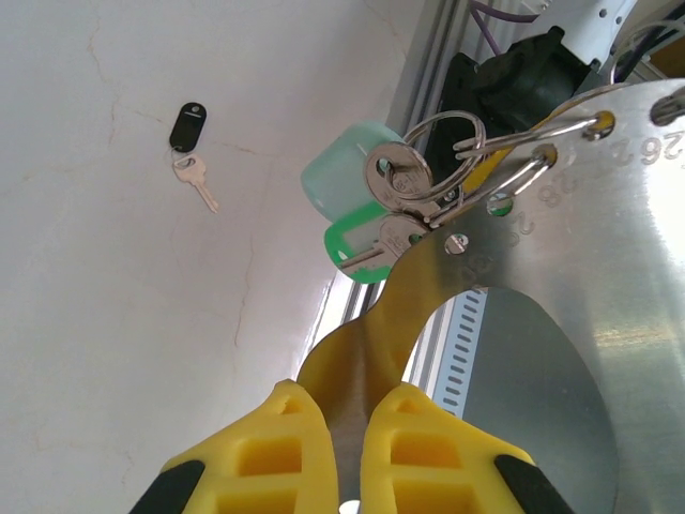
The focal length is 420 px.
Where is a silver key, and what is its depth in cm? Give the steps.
Location: (188, 168)
Edges: (184, 157), (211, 210)
Size in the image = √((211 − 184)² + (210 − 157)²) = 59 px
Physical size ≈ 5.1 cm
Distance from the camera = focal length × physical size ÷ size in the image = 420 × 5.1 ÷ 59 = 36.3 cm
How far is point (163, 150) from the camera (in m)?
0.35
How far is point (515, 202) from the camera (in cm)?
9.6
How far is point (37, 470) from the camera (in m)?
0.28
